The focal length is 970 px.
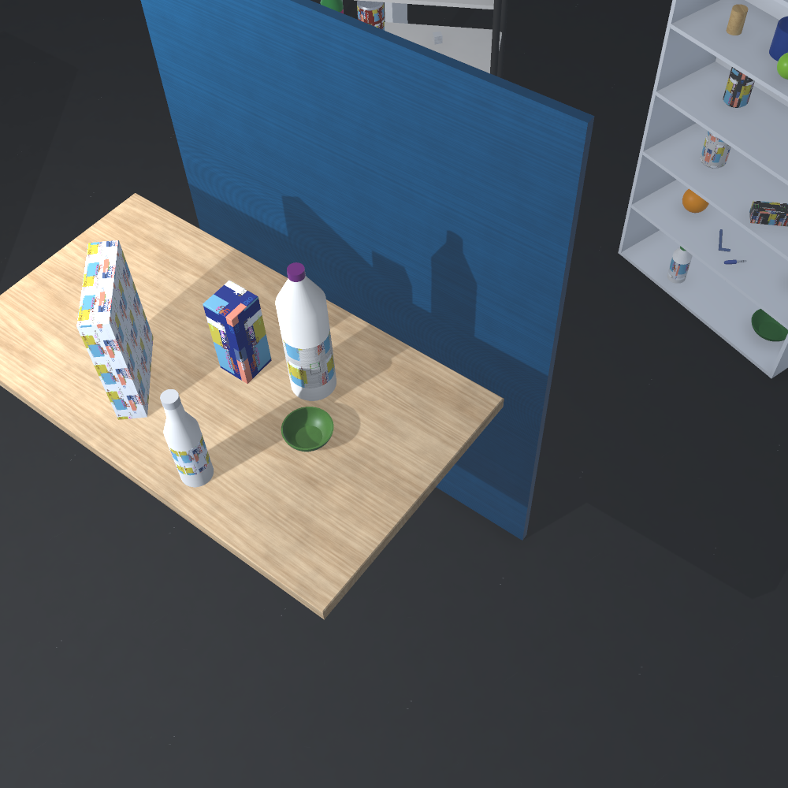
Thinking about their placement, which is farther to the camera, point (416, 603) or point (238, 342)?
point (416, 603)

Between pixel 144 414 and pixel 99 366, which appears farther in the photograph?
pixel 144 414

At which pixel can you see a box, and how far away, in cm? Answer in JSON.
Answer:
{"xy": [238, 331], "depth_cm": 174.8}

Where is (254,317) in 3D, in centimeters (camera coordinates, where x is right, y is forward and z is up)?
(-25.6, 176.9, 14.1)

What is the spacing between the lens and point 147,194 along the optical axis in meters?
3.382

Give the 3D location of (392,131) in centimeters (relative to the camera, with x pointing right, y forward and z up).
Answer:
(-0.2, 175.8, 47.7)

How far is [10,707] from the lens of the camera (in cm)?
229.8

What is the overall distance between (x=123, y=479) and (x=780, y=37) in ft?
6.676

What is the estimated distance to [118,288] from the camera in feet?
5.550

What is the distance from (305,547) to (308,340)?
0.359 metres

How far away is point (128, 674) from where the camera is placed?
2.336 m

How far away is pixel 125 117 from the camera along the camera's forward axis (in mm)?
3649

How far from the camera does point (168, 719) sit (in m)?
2.268

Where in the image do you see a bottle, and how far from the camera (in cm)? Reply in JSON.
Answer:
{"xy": [185, 442], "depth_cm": 161.6}

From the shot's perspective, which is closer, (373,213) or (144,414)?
(144,414)

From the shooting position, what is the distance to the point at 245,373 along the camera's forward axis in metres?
1.836

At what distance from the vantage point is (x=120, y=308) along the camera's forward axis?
169.0 centimetres

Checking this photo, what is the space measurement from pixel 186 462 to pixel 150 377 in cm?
28.8

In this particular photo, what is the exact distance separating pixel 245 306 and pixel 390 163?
15.38 inches
